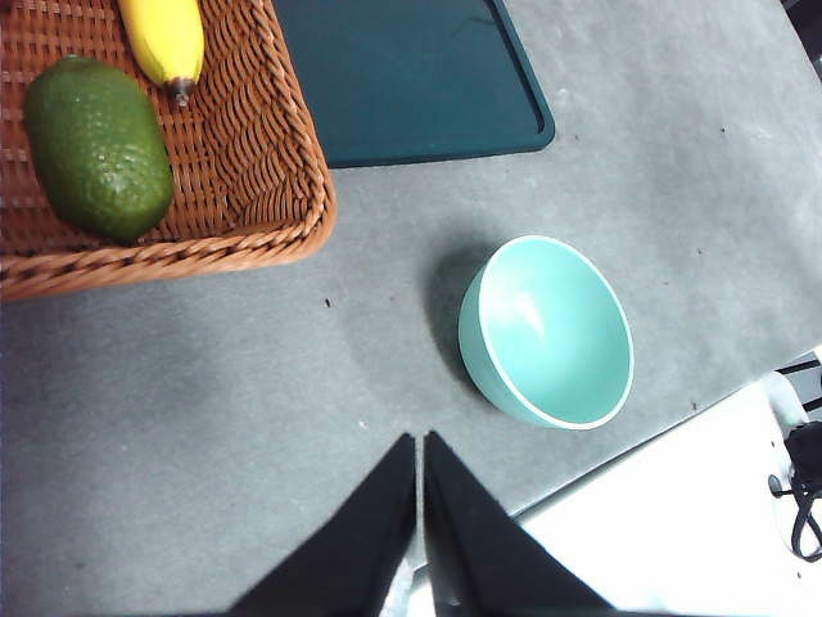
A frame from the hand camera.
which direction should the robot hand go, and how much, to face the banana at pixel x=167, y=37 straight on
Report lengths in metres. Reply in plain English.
Correction is 0.13 m to the left and 0.10 m up.
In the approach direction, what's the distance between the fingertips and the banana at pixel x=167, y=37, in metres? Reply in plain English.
Close to 0.21 m.
